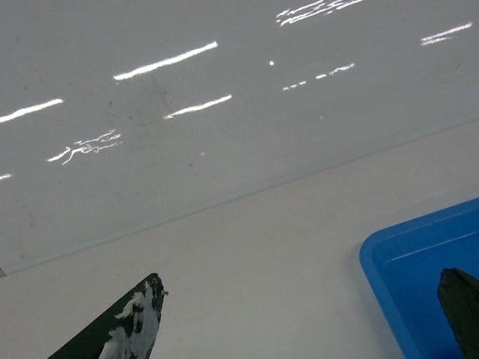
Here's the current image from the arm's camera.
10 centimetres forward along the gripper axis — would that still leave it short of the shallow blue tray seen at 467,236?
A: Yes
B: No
A: Yes
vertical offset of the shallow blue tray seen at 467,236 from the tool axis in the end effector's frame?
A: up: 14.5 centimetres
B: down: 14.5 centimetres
B: down: 14.5 centimetres
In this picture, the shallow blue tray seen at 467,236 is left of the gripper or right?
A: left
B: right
B: right
